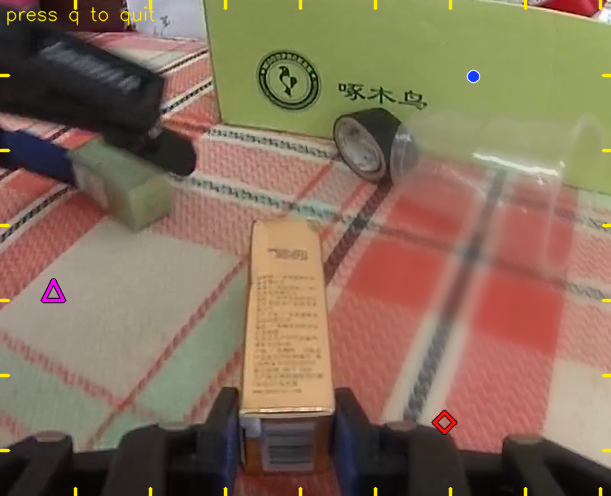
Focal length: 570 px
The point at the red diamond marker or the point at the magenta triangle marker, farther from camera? the point at the magenta triangle marker
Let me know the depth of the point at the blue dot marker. around 25.3 cm
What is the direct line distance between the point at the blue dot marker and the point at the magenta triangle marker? around 21.1 cm
